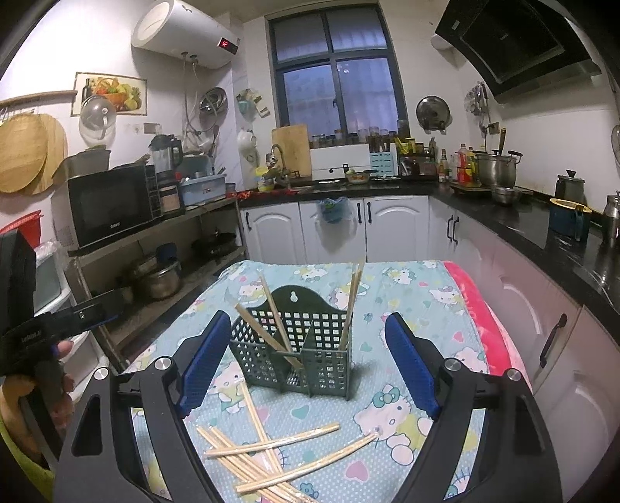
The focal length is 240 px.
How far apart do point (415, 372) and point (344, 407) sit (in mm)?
286

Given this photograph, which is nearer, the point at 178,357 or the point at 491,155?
the point at 178,357

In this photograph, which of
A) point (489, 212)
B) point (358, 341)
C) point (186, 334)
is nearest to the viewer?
point (358, 341)

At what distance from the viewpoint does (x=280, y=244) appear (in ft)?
5.294

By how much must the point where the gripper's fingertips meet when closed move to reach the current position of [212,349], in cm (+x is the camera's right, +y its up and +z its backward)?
(-4.2, -0.4, 4.0)

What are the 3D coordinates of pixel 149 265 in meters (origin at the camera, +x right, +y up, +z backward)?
(-0.762, -0.053, -0.963)

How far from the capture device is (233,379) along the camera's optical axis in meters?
0.367

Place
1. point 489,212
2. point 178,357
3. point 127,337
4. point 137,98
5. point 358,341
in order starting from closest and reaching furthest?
point 178,357
point 358,341
point 489,212
point 127,337
point 137,98

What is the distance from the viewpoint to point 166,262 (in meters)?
1.026

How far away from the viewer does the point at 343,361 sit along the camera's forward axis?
11.22 inches

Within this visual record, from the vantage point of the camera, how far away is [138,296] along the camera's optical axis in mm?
993

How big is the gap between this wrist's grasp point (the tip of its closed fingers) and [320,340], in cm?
25.8

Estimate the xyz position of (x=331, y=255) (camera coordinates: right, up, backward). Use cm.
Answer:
(15.7, -0.4, -156.4)

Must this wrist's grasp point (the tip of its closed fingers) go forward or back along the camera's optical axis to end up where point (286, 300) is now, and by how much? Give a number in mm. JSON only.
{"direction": "forward", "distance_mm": 226}

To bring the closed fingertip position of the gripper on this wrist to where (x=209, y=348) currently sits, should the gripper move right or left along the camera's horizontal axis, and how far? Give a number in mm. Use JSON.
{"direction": "left", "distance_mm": 42}

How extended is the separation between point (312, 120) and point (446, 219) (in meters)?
1.502

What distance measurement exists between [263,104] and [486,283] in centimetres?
208.8

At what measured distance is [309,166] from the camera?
1892mm

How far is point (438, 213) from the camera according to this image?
3.684ft

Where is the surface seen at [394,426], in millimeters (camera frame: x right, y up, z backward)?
(119, -235, -247)

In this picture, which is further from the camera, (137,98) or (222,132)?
(222,132)

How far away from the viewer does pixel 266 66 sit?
1.640m

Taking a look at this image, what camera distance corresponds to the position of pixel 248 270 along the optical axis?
815 millimetres

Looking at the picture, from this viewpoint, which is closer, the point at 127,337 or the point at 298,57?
the point at 127,337

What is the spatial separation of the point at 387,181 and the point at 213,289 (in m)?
1.382

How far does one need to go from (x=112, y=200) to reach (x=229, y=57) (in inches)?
59.97

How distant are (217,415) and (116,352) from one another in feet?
2.278
